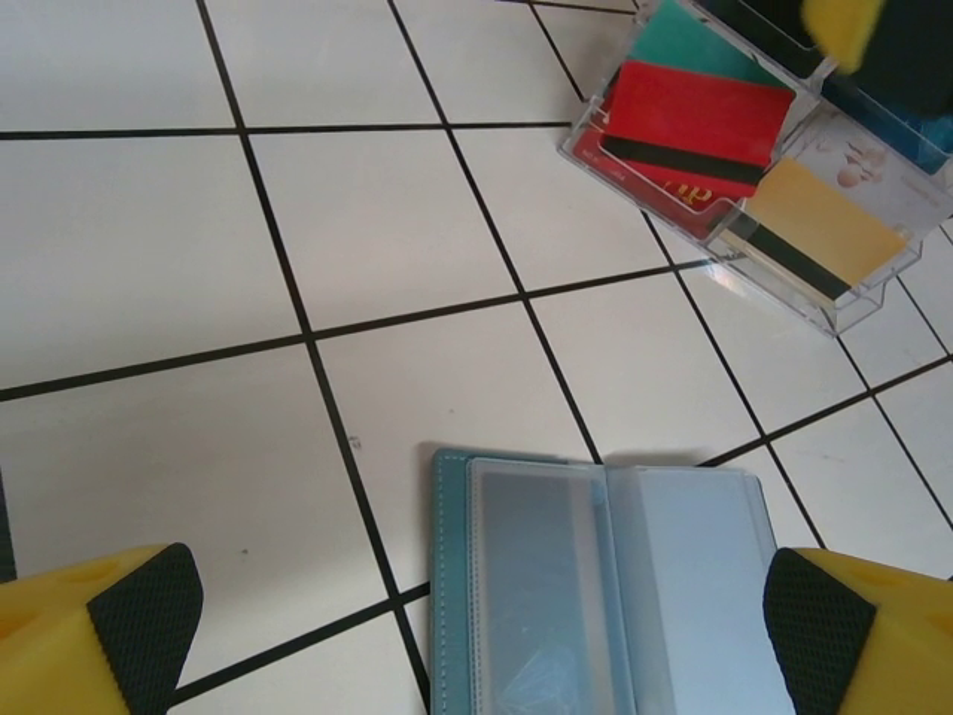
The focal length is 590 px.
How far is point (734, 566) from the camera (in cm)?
23.4
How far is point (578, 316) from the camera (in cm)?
27.7
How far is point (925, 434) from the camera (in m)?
0.341
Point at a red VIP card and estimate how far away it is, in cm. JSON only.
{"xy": [687, 127], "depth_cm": 30.3}
